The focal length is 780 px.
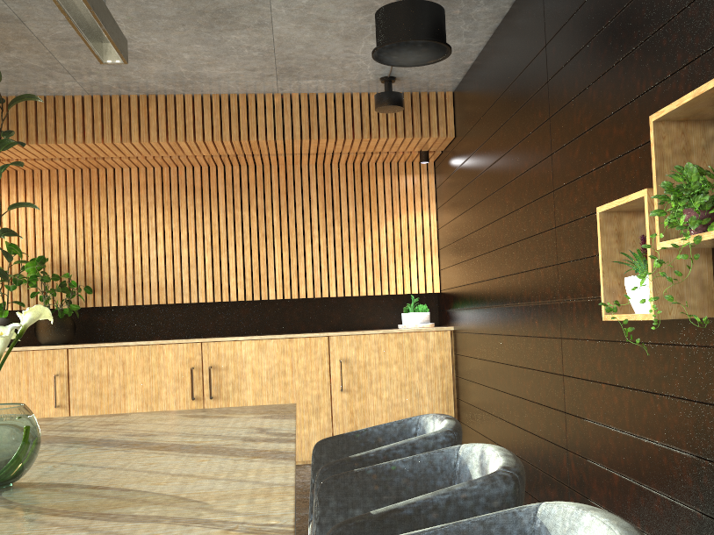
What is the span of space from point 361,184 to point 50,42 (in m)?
3.66

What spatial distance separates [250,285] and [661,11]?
5.69m

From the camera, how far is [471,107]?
6666 mm

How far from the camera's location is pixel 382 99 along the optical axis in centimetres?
678

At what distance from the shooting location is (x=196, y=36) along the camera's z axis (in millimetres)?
5771

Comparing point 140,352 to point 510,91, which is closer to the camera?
point 510,91

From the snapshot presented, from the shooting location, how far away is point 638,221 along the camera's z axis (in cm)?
333

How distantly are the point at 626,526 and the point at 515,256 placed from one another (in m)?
4.02

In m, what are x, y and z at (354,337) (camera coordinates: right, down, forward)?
(-0.02, 0.69, 7.66)

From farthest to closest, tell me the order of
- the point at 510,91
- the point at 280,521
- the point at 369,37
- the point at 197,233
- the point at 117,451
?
the point at 197,233 > the point at 369,37 > the point at 510,91 > the point at 117,451 > the point at 280,521

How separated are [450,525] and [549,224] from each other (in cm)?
315

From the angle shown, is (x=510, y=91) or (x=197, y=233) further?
(x=197, y=233)

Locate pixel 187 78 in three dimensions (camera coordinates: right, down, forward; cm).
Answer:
(-143, -160, 673)

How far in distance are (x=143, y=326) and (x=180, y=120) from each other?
236cm

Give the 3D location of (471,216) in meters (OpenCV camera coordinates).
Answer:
(1.00, -0.45, 6.80)

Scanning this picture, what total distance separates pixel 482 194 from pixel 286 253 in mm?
2639

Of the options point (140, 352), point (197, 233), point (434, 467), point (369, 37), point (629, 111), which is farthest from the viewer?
point (197, 233)

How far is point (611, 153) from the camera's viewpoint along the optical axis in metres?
3.75

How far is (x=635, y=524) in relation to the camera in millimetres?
3597

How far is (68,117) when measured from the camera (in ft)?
23.2

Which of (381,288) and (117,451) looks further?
(381,288)

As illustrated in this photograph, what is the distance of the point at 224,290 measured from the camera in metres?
8.19

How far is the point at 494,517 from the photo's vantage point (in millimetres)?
1831
